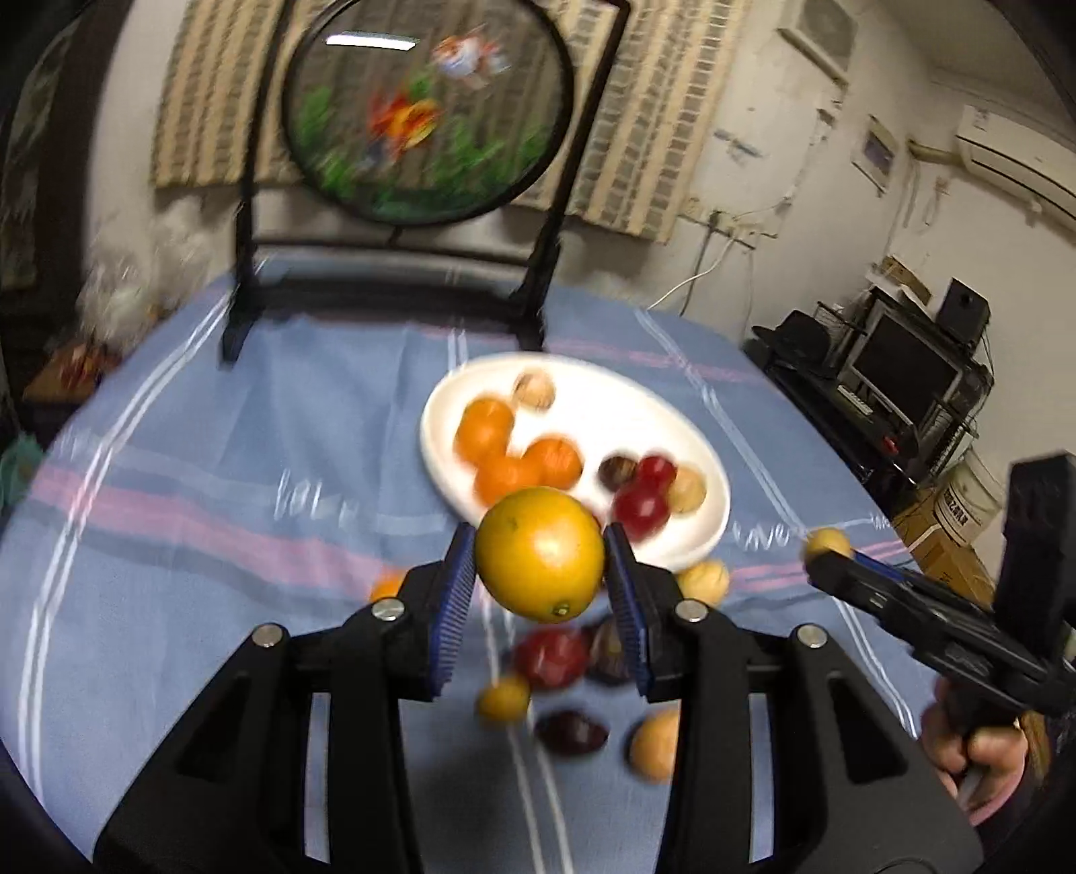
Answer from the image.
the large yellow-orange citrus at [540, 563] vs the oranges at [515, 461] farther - The oranges
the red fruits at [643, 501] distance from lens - 26.9 centimeters
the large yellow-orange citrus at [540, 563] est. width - 3.8 centimeters
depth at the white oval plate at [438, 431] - 29.8 centimeters
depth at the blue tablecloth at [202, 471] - 21.9 centimeters
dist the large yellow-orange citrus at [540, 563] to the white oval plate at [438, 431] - 21.1 centimeters
